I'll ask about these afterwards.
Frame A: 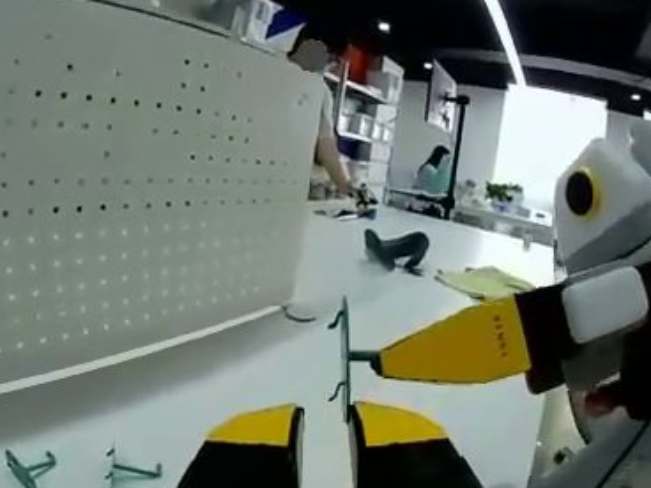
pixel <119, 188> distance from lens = 324 mm
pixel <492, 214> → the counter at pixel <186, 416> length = 3359 mm
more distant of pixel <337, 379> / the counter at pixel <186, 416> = pixel <337, 379>
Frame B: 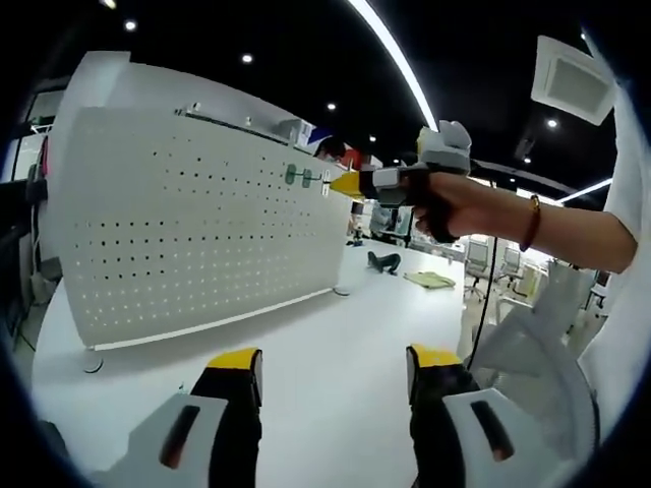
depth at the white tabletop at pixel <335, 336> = 432 mm
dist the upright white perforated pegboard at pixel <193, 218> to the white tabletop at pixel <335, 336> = 357 mm
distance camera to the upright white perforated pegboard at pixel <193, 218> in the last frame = 298 mm
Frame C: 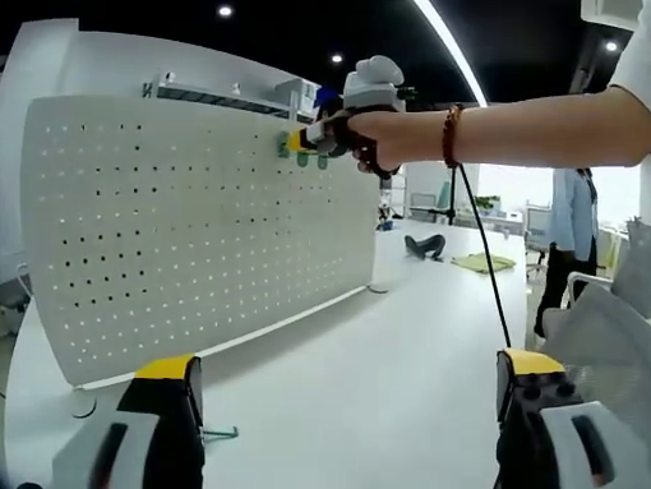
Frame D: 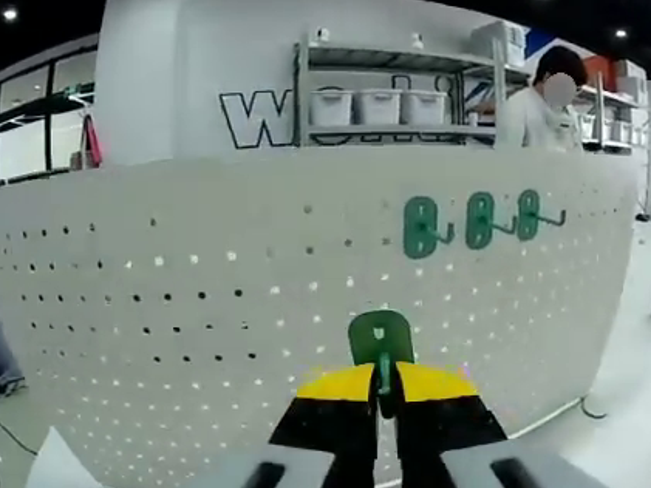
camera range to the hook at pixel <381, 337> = 123 mm
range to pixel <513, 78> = 2260 mm
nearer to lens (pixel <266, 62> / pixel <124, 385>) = pixel <124, 385>
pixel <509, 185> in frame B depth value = 3910 mm
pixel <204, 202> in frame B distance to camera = 305 mm
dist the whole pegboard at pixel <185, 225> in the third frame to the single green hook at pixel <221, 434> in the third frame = 266 mm
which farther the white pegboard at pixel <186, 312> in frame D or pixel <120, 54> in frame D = pixel <120, 54> in frame D
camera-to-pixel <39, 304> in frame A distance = 277 mm
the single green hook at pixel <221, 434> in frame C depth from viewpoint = 232 mm
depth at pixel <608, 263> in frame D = 279 mm
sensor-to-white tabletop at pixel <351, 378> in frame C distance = 354 mm
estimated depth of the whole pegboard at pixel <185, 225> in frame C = 330 mm
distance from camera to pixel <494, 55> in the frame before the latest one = 2385 mm
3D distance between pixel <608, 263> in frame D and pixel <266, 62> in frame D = 2604 mm
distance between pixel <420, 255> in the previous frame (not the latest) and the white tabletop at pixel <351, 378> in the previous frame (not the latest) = 727 mm
